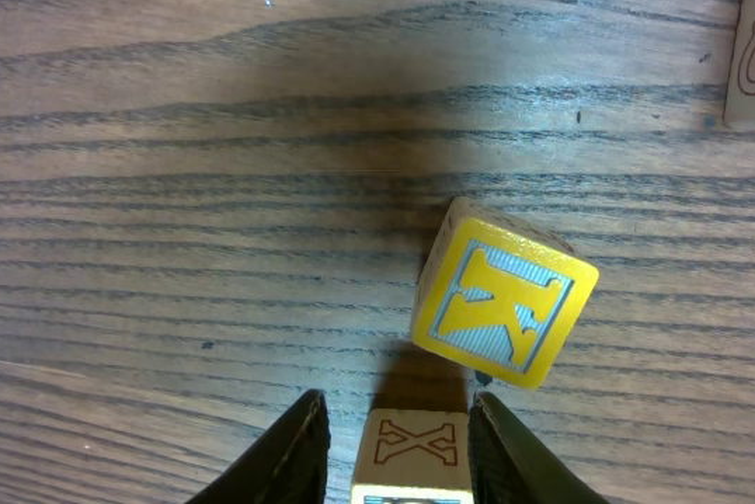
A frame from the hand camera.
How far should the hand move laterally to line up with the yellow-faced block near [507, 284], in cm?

2.2 centimetres to the right.

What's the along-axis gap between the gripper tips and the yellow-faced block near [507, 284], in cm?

Something like 0.8 centimetres.

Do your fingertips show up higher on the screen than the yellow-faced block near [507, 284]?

No.

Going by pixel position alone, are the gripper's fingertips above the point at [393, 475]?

Yes.

